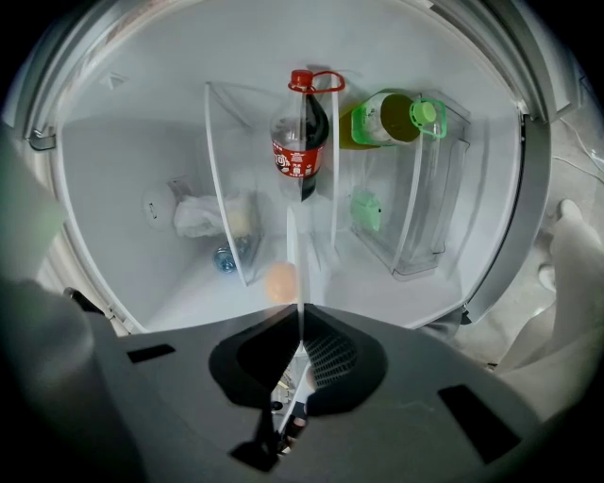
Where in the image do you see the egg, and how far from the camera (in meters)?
(280, 282), 0.137 meters

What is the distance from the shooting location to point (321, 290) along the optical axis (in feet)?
0.992

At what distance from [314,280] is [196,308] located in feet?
0.899

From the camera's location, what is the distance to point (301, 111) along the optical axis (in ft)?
0.582

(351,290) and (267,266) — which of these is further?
(267,266)

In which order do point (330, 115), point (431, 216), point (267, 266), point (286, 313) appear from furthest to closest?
point (267, 266) > point (431, 216) > point (330, 115) > point (286, 313)

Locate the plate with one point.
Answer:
(302, 254)

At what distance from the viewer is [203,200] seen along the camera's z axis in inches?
12.32

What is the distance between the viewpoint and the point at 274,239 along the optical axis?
0.517 metres

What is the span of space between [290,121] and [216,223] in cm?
29.7

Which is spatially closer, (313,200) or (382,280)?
(382,280)

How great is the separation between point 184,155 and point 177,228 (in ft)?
0.784

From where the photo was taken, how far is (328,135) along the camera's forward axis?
0.217 meters

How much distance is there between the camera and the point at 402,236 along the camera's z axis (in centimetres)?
28.9

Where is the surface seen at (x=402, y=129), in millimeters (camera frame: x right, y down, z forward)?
(163, -177, 169)

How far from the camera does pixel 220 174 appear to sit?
0.437m

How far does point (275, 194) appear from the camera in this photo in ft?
1.606

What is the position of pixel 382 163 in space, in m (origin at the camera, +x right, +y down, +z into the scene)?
(0.289, -0.270, 0.438)

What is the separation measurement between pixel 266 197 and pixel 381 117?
0.413m
